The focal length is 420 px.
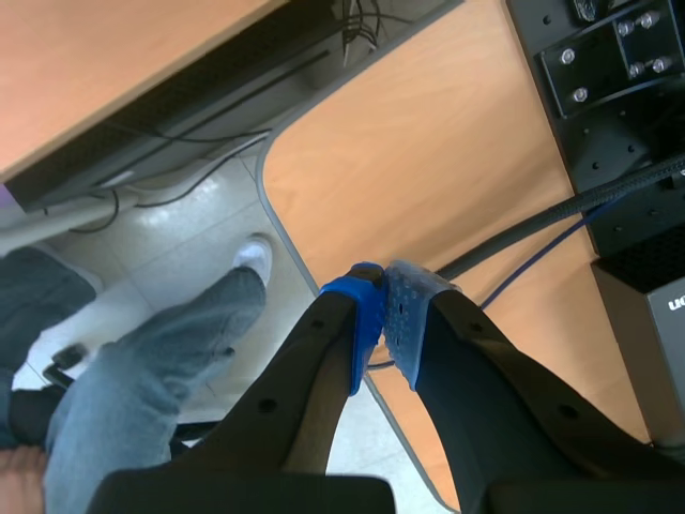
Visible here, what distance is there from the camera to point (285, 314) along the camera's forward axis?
1.221 m

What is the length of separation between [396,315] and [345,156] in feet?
0.829

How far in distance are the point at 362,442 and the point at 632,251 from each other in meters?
1.169

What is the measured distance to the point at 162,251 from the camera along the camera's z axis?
45.65 inches

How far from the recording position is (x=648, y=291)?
1.012ft

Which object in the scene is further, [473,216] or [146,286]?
[146,286]

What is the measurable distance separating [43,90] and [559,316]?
1.660ft

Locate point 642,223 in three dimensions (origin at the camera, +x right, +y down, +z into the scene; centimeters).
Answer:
(25.9, -3.7, 36.3)

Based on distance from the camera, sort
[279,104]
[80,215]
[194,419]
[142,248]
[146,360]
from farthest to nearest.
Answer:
[194,419] → [142,248] → [80,215] → [279,104] → [146,360]

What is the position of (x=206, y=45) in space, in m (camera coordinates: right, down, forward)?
(-0.118, -0.185, 0.351)

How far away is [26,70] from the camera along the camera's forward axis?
353 mm

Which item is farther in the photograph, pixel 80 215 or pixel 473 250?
pixel 80 215

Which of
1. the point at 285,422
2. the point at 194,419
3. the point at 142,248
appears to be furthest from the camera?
the point at 194,419

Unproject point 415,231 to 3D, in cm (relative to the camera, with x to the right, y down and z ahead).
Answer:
(6.1, -3.0, 37.3)

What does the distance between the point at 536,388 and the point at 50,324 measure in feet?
4.114

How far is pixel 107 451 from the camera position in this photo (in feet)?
1.983

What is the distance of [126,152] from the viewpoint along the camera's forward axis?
53.7cm

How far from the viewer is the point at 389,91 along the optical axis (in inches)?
13.31

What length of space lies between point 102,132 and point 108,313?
869 mm

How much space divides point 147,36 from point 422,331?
0.364 meters

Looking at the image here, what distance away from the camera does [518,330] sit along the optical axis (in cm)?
40.4

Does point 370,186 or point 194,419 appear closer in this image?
point 370,186

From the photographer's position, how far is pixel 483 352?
81 mm
